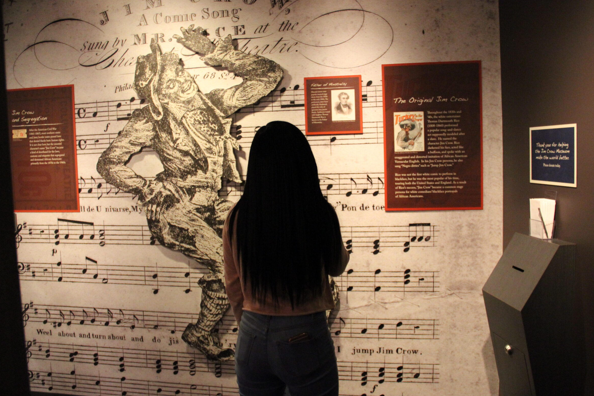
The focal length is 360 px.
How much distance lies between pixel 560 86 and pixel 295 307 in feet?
4.95

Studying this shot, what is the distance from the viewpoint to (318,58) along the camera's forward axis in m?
2.22

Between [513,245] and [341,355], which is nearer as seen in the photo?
[513,245]

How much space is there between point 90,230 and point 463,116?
8.37 feet

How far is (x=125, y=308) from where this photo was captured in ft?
8.22

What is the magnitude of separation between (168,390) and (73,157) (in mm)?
1724

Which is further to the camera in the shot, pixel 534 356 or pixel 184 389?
pixel 184 389

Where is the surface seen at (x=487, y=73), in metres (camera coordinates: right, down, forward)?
(1.12, -0.73, 2.12)

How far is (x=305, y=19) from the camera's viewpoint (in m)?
2.23

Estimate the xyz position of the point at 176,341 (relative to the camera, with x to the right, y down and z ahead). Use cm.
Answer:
(-81, 97, 245)

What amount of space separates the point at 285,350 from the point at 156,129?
5.62 feet

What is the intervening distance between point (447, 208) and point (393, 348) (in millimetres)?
927

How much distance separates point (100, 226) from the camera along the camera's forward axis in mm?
2519

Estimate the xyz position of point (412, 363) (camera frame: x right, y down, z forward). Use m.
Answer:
(0.71, 1.03, 2.23)

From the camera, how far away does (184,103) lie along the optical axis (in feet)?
7.68

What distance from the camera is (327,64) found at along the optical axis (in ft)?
7.28

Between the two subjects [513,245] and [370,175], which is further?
[370,175]

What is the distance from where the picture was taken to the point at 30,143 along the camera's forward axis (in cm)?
258

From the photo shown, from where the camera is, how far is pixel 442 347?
2.21m

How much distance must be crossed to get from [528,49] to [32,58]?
3114 mm

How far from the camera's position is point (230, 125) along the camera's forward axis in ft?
7.56
